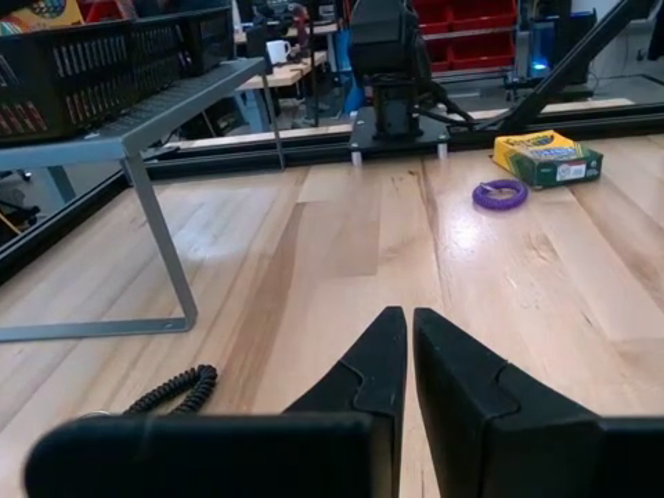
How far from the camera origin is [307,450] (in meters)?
0.04

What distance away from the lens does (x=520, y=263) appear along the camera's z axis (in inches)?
12.85

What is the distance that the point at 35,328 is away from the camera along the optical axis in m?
0.35

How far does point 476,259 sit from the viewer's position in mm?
341

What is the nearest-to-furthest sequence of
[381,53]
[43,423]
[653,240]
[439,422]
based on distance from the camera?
[439,422], [43,423], [653,240], [381,53]

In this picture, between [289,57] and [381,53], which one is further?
[289,57]

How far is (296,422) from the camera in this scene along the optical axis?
0.04 meters

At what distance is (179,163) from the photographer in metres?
0.61

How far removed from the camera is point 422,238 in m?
0.38

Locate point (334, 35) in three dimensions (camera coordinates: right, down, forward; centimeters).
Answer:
(2.0, -153.8, 323.6)

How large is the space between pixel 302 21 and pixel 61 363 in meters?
2.26

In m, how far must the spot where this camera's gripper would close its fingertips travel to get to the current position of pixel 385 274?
0.23

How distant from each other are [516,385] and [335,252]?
32.1 centimetres

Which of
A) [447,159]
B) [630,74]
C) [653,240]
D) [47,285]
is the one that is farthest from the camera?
[630,74]

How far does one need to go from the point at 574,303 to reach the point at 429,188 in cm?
22.0

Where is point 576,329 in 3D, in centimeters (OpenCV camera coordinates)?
(14.7, 4.9, 25.7)

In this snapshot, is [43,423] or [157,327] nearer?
[43,423]

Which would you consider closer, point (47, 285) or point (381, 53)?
point (47, 285)

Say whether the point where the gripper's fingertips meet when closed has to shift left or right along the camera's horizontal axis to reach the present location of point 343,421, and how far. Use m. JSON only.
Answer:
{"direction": "left", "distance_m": 0.018}

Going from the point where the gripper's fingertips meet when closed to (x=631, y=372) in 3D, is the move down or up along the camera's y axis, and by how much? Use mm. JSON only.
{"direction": "down", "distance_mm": 46}

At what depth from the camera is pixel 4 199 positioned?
2.62 metres

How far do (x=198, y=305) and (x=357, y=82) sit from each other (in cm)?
34.0

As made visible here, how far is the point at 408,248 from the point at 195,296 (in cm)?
17.4

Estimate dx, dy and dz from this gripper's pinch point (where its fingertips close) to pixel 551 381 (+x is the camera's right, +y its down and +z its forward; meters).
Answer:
(0.098, 0.051, 0.121)

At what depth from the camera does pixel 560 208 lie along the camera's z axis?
1.284 feet

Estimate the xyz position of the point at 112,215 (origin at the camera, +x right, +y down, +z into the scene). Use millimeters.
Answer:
(-251, -39, 536)

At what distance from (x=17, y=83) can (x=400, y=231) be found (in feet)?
0.92
